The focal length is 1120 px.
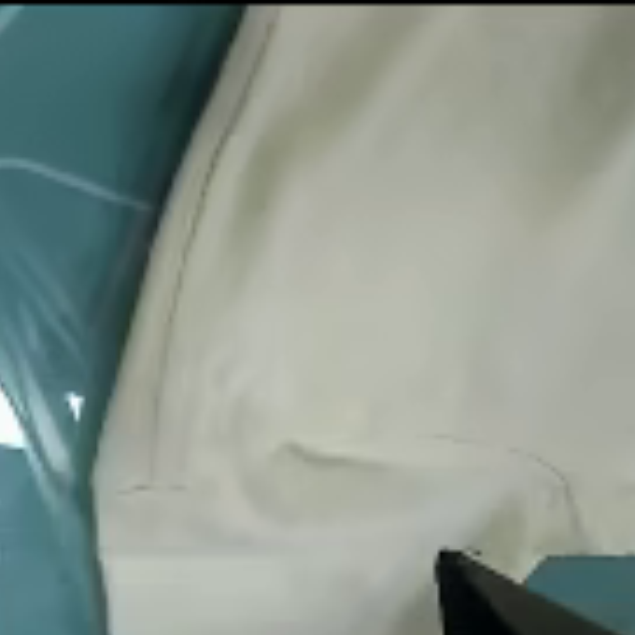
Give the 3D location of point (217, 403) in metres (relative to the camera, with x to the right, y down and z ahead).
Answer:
(-0.021, 0.018, 0.229)

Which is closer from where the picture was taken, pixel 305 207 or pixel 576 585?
pixel 305 207

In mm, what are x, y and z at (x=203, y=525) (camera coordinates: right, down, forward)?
(-26, 48, 255)

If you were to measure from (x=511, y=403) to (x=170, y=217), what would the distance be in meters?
0.160

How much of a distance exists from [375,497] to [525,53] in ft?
0.424

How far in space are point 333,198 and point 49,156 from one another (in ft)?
0.217

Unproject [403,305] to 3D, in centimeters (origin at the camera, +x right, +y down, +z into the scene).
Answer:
(1.9, -0.2, 25.3)

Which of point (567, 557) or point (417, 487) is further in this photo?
point (567, 557)

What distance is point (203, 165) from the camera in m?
0.189

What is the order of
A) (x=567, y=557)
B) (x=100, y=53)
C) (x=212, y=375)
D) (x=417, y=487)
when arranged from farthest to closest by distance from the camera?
(x=567, y=557)
(x=417, y=487)
(x=212, y=375)
(x=100, y=53)

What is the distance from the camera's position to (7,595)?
8.84 inches

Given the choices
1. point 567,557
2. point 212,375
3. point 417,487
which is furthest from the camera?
point 567,557

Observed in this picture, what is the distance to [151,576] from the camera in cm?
25.5

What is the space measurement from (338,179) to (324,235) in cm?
1.2

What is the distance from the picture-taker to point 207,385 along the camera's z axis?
0.731ft

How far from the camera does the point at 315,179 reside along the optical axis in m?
0.210

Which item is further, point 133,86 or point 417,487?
point 417,487

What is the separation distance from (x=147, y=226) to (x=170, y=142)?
0.051 feet

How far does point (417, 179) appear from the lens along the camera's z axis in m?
0.229

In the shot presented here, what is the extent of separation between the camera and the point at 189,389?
22.0cm

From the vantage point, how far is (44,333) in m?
0.187

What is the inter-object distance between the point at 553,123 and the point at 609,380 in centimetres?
13.0

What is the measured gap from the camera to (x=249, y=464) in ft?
0.826
